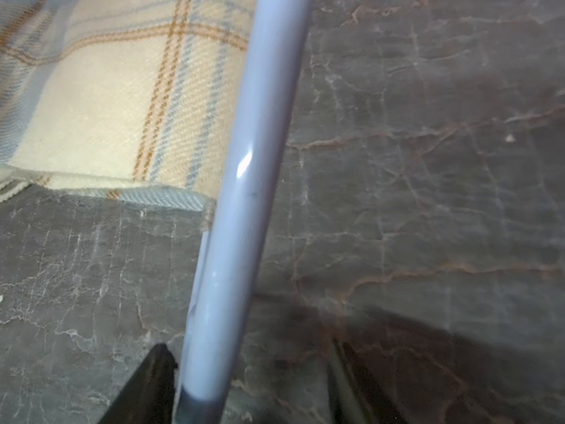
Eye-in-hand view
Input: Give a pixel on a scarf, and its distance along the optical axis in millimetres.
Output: <109, 85>, 173 mm
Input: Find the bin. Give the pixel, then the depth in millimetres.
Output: I'd need a view that shows the bin, and this one doesn't.
